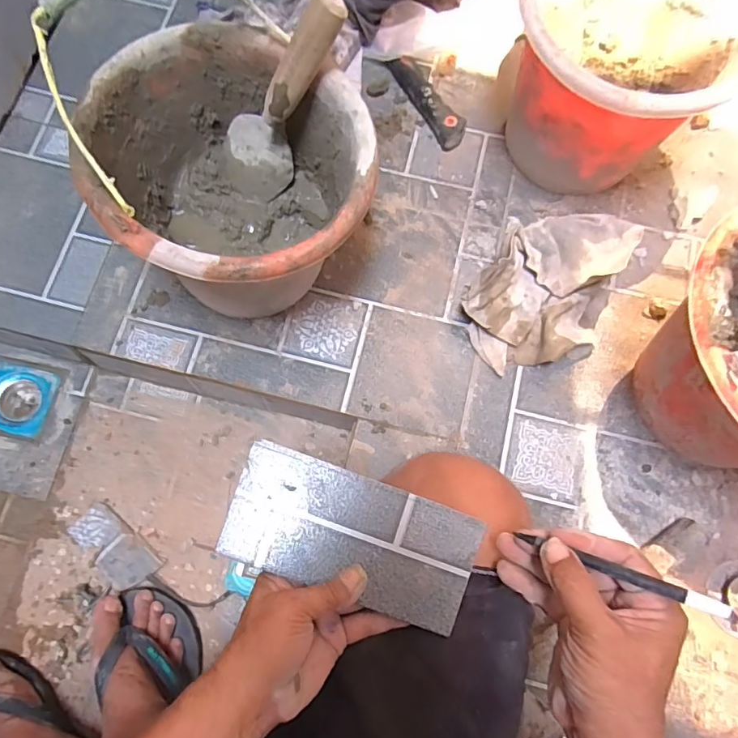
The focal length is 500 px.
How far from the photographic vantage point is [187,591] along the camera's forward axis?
0.587 m

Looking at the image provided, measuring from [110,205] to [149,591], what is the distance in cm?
43.0

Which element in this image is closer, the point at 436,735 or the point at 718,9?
the point at 436,735

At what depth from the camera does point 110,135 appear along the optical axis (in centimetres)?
53.9

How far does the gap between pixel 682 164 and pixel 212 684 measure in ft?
2.893

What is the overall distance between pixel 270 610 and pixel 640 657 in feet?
0.783

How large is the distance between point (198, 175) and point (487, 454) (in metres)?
0.495

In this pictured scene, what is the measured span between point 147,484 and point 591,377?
59.3cm

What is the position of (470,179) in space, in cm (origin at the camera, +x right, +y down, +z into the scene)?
(13.7, -25.6, 74.9)

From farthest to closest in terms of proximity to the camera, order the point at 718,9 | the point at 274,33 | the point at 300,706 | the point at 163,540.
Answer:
the point at 718,9 → the point at 163,540 → the point at 274,33 → the point at 300,706

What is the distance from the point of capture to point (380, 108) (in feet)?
2.586

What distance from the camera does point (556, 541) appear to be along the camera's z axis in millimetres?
345

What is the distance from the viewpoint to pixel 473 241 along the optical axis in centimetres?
71.0

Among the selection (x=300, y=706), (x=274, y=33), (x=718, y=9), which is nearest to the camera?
(x=300, y=706)

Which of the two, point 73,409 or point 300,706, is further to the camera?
point 73,409

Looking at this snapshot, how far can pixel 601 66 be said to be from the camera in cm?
77.6

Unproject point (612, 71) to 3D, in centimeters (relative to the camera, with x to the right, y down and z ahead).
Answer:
(33.1, -39.9, 77.4)

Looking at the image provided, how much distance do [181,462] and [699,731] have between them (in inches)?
26.78

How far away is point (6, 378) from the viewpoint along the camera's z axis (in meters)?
0.685

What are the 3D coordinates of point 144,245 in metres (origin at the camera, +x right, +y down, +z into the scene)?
(-0.203, -0.106, 0.452)

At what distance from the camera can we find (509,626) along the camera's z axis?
15.45 inches

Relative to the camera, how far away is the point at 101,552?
59.1cm

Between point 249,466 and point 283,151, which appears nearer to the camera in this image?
point 249,466
